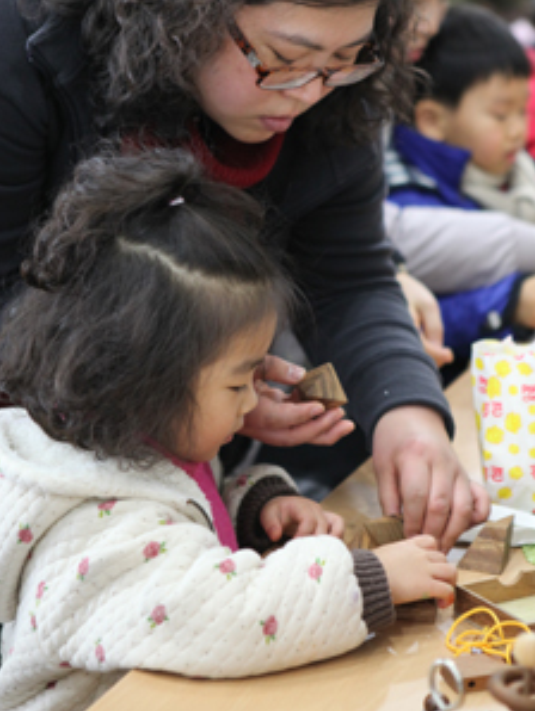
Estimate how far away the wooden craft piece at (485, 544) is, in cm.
107.5
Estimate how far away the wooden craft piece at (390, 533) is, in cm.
109.3
